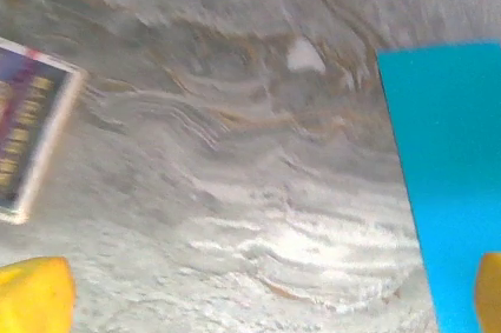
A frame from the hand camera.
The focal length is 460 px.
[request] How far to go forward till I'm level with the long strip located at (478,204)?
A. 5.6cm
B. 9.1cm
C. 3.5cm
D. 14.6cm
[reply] D
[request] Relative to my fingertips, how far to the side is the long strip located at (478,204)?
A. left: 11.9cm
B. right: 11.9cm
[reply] B
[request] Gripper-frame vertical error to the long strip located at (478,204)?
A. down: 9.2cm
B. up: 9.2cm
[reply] A
